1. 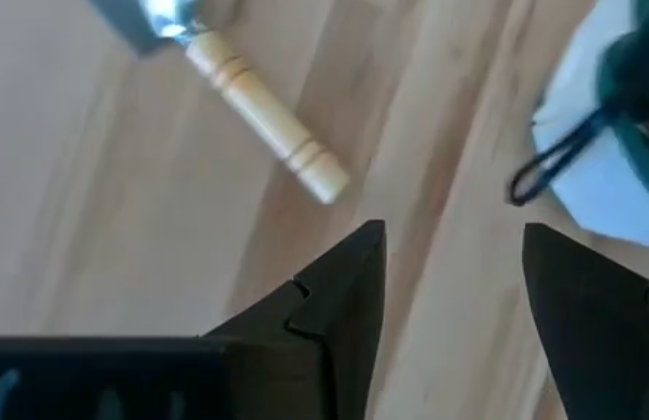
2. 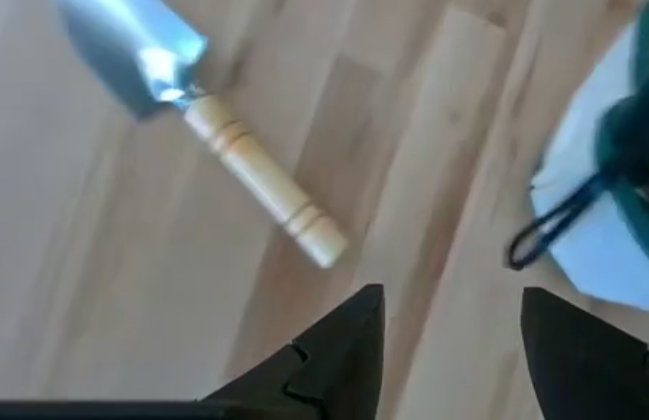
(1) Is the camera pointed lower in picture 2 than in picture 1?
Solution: No.
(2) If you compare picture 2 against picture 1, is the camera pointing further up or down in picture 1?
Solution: Down.
